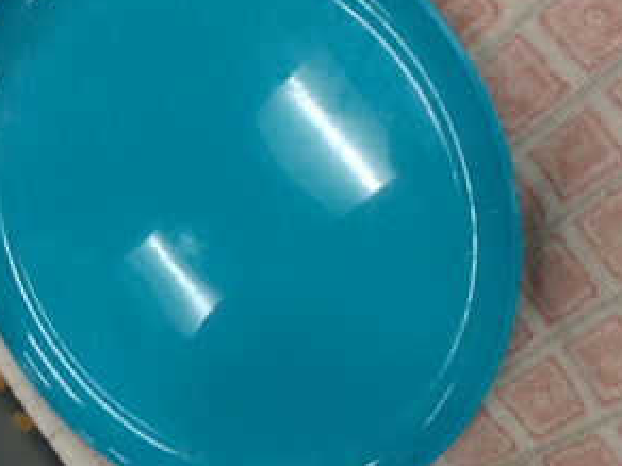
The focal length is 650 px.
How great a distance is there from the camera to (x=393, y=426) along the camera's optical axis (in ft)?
0.582

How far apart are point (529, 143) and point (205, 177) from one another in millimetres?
87

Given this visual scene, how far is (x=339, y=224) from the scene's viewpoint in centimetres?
17.1

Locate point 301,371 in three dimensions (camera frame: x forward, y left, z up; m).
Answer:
(0.186, 0.003, -0.040)

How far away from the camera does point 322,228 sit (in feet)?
0.570

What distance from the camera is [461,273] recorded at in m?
0.161

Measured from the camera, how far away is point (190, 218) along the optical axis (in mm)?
189

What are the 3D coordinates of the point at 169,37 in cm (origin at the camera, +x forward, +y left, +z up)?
(17.8, 3.8, 5.3)

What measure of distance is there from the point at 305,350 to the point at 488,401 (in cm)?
5.1

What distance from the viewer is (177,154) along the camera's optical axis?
0.186 metres

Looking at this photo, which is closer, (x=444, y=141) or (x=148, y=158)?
(x=444, y=141)

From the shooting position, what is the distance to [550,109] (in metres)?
0.149

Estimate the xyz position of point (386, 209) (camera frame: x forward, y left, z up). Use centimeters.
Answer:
(16.5, -1.9, 0.6)

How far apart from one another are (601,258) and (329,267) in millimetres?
67

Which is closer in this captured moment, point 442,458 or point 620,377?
point 620,377

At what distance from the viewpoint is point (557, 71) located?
0.146 m

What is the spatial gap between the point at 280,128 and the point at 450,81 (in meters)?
0.047

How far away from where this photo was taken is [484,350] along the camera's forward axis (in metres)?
0.158

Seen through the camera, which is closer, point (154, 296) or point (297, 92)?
point (297, 92)

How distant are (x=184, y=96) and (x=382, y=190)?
0.062m

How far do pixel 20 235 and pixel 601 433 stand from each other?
181 mm

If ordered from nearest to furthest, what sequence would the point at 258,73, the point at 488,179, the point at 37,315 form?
the point at 488,179 < the point at 258,73 < the point at 37,315

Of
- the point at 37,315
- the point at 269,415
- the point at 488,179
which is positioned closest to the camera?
the point at 488,179
